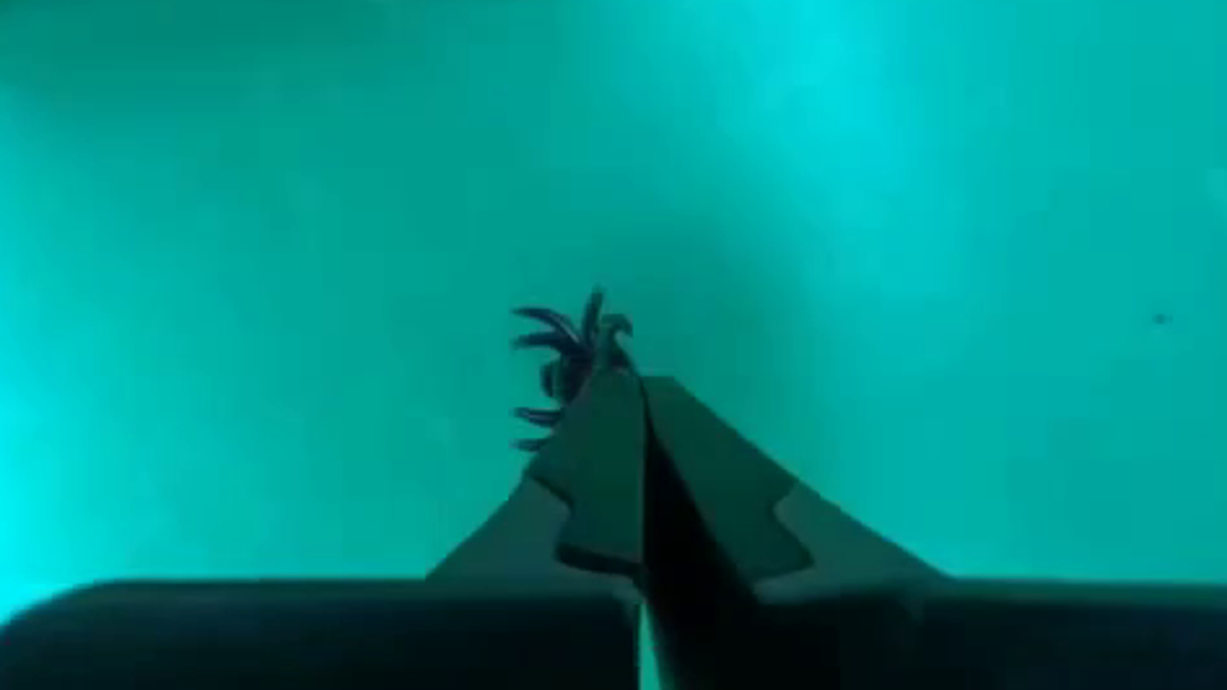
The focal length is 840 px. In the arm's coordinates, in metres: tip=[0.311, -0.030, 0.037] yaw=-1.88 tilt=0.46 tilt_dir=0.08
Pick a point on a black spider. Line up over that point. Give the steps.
Black spider: pixel (564, 346)
Spot straight below the gripper: (655, 395)
Offset right in the image ≈ -0.014 m
Offset up in the image ≈ 0.008 m
Image right, in the arm's axes = (cos(yaw), sin(yaw)) = (cos(-1.88), sin(-1.88)) = (-0.304, -0.953)
Image up, in the arm's axes = (-sin(yaw), cos(yaw)) = (0.953, -0.304)
Move = offset right × image right + offset up × image up = -0.014 × (-0.304, -0.953) + 0.008 × (0.953, -0.304) = (0.012, 0.011) m
Target = tip + move = (0.311, -0.030) + (0.012, 0.011) = (0.323, -0.019) m
Length of the move = √(0.012² + 0.011²) = 0.016 m
Lined up before the move (within 0.02 m)? 0.016 < 0.02, so yes
